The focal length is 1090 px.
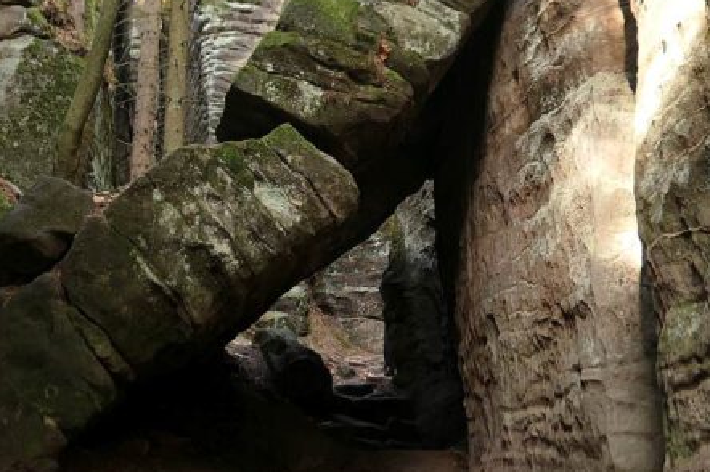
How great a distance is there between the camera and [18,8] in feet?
52.0

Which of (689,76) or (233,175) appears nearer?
(689,76)

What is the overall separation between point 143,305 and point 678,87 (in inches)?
177

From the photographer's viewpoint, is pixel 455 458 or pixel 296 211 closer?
pixel 296 211

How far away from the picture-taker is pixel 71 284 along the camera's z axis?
9147 millimetres

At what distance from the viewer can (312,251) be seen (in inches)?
393

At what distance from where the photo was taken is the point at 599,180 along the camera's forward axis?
873 centimetres

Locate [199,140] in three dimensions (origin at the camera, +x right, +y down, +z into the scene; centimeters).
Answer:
(-358, -220, 2494)

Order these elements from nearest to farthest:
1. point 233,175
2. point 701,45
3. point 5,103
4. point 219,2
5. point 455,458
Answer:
point 701,45 < point 233,175 < point 455,458 < point 5,103 < point 219,2

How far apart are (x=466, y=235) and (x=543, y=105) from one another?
2034 mm

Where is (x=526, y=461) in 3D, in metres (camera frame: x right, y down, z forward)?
(1.33, 1.77, 9.22)

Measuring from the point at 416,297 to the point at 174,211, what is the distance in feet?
19.5

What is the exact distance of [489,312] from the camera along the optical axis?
10.4 metres

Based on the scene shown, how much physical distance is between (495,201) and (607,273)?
214 centimetres

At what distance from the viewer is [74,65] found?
16039 mm

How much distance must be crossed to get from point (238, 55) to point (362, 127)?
51.7 feet

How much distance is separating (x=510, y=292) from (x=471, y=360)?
1320 millimetres

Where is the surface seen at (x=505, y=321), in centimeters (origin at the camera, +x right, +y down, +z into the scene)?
(128, 73, 994)

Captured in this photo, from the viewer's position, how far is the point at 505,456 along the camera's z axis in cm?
966

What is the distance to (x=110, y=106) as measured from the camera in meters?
18.5

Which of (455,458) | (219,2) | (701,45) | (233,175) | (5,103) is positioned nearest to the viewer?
(701,45)

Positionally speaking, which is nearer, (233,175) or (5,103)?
(233,175)

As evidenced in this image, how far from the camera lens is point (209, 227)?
9.34 meters
